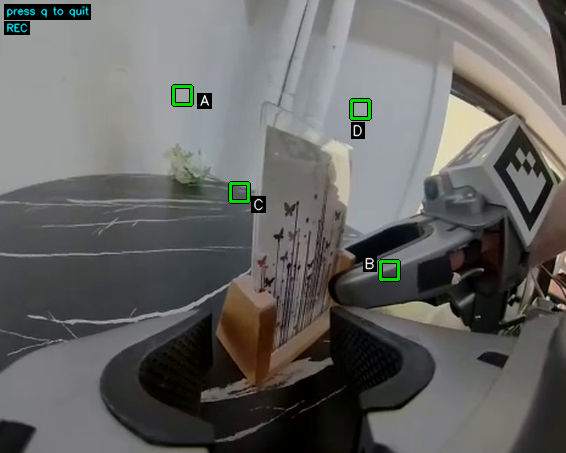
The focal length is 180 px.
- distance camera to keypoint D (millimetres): 749
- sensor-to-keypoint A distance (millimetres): 520
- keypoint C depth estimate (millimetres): 491
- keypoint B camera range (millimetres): 105
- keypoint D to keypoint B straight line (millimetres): 915
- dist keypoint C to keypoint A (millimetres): 449
